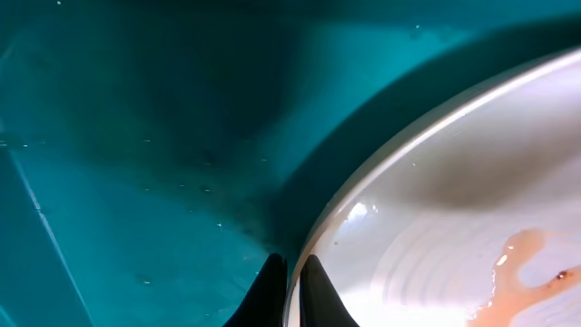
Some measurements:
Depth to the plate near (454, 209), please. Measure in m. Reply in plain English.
Around 0.090 metres.

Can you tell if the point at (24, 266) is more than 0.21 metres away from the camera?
Nope

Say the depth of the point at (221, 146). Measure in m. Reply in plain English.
About 0.080 metres.

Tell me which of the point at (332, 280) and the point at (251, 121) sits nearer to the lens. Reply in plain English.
The point at (251, 121) is closer to the camera.

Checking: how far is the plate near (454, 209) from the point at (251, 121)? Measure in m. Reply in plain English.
~0.067 metres

